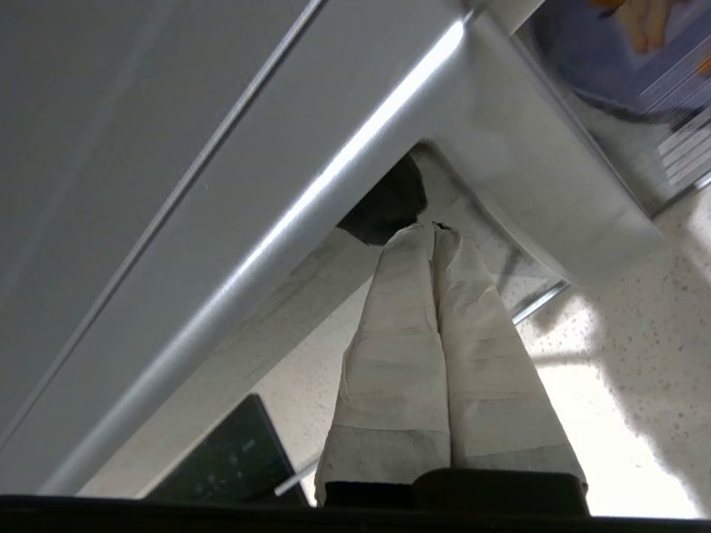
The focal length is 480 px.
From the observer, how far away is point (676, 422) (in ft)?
0.88

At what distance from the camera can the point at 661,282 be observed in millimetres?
276

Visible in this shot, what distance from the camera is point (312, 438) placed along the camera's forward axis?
0.44 meters

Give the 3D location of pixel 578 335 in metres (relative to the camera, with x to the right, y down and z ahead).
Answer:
(0.145, 0.045, 0.305)

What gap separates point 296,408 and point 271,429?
4.0 centimetres

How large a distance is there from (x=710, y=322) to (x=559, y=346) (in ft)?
0.29

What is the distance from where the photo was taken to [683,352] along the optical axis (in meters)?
0.27

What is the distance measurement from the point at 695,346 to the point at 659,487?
88mm

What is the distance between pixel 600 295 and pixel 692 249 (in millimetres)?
58

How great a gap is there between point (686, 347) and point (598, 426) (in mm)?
73

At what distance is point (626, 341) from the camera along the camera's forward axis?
0.29 metres

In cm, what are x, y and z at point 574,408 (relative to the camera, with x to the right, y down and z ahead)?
(14.4, 9.3, 30.5)

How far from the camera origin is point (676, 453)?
269 mm

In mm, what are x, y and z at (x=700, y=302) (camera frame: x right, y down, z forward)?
(199, 21, 264)

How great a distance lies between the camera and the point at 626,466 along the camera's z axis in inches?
11.25

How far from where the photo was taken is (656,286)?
27.8 cm

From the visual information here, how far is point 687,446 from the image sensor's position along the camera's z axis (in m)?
0.27
